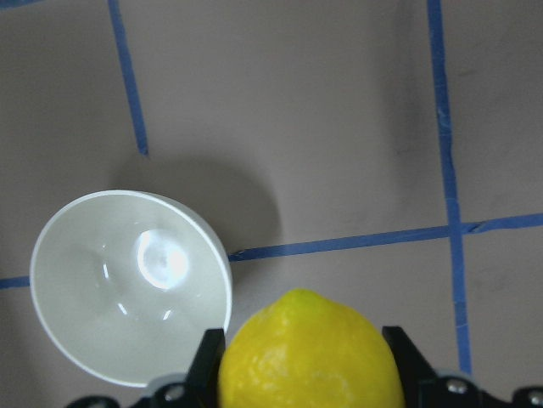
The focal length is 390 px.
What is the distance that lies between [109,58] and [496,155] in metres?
0.314

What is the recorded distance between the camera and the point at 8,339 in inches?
15.04

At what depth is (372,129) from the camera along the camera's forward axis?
0.307m

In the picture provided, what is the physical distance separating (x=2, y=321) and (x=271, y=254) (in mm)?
273

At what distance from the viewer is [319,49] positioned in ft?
0.983

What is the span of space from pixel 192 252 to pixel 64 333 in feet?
0.358

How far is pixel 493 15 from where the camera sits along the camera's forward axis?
283 mm

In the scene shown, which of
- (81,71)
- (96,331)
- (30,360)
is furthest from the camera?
(30,360)

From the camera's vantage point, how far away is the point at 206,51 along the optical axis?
1.012 feet

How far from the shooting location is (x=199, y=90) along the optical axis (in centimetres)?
31.5

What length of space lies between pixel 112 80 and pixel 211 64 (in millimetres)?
84

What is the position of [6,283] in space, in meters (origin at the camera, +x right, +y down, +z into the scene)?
(-0.252, 0.075, 0.370)

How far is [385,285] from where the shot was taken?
0.329 metres

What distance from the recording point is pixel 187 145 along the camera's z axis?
0.325 metres

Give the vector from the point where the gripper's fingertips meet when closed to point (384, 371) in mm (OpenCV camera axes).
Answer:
(22, -7, -40)

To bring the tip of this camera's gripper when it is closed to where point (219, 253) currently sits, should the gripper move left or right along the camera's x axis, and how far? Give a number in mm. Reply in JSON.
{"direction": "left", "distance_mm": 51}

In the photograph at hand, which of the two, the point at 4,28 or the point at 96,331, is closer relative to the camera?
the point at 96,331

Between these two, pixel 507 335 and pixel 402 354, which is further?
pixel 507 335

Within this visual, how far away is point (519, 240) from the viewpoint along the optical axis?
0.311m

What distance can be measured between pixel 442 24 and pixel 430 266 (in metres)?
0.186

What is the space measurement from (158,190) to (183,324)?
11.5cm

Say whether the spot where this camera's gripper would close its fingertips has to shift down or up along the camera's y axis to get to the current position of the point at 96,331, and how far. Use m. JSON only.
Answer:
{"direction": "down", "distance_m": 0.039}

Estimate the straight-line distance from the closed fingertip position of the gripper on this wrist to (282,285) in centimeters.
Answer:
18.0

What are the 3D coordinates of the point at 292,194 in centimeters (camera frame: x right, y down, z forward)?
(1.6, -0.8, 32.3)

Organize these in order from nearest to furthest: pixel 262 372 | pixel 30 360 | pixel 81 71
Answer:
pixel 262 372 < pixel 81 71 < pixel 30 360

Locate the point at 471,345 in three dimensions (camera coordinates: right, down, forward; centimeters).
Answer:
(16.7, 11.9, 33.1)
